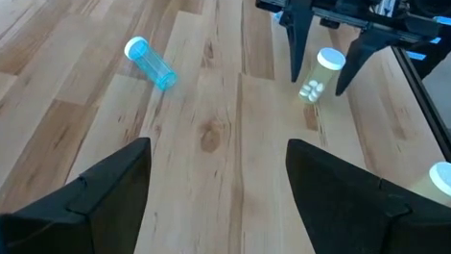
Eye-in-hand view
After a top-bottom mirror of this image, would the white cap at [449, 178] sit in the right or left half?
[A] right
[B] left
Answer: A
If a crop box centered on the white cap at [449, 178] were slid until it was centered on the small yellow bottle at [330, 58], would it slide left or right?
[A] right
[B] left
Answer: B
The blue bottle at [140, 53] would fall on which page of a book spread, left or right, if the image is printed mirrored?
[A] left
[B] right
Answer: B
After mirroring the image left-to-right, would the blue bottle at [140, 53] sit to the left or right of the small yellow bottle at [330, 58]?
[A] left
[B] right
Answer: B
